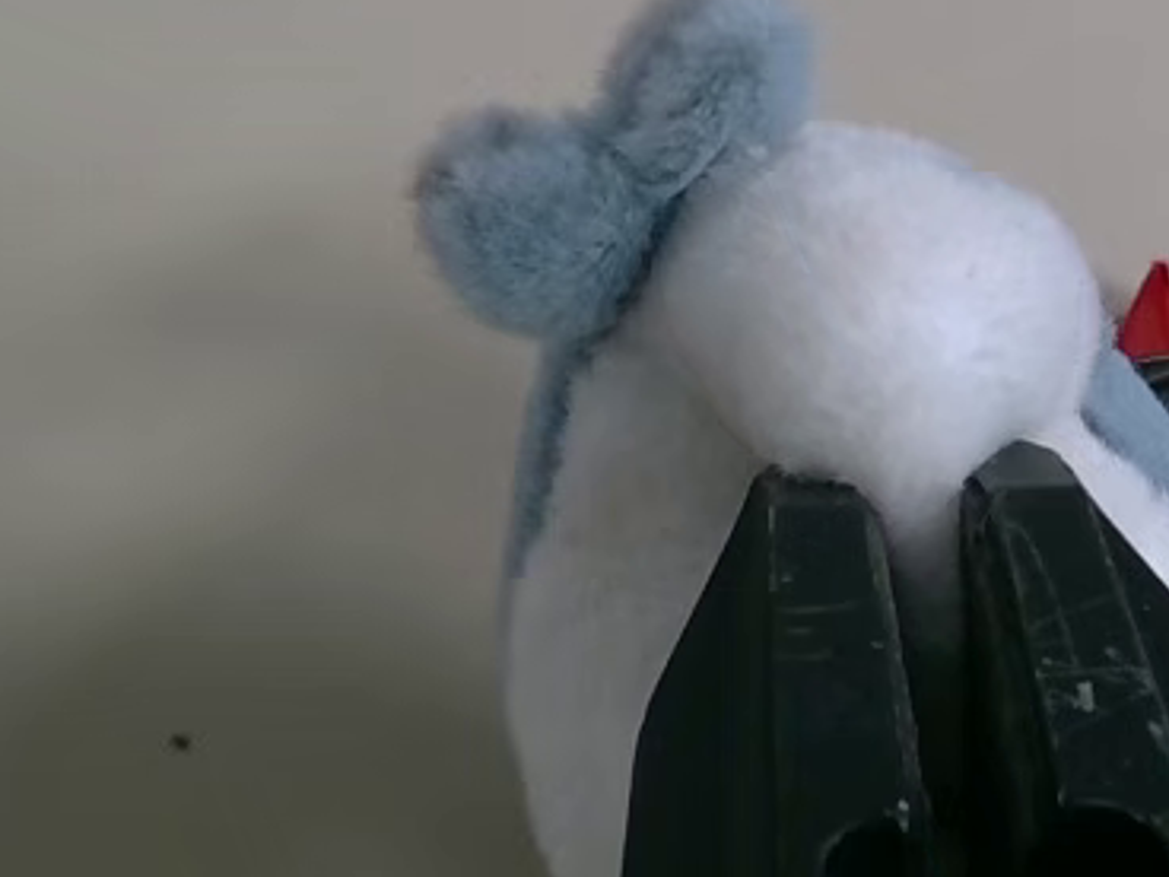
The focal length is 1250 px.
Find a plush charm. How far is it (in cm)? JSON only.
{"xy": [751, 284], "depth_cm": 9.3}
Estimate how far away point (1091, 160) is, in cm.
27.6
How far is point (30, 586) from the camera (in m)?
0.140
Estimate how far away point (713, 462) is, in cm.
9.6
